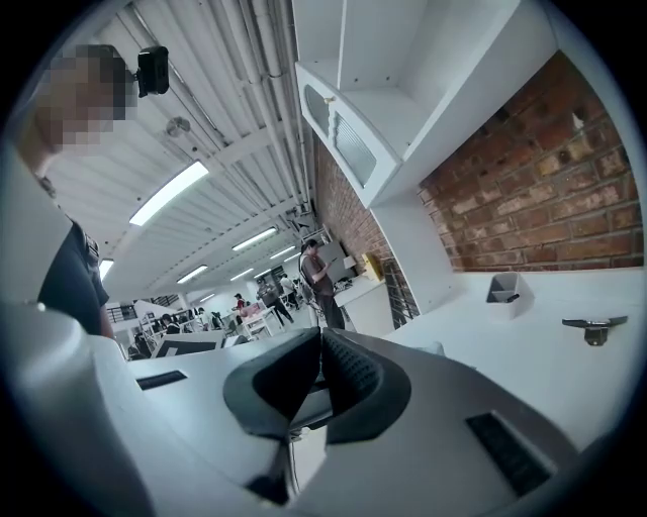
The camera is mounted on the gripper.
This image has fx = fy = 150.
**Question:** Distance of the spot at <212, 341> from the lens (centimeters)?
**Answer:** Somewhere near 10.6cm.

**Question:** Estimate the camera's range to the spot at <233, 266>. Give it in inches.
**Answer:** It's about 148.3in away.

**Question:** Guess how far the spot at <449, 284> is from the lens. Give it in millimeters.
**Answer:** I'd say 565mm.

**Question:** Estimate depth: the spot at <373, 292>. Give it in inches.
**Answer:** Its depth is about 56.1in.

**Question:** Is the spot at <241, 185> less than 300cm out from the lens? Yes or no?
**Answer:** yes

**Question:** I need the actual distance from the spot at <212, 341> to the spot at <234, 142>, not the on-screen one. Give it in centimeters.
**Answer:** It's about 220.5cm.

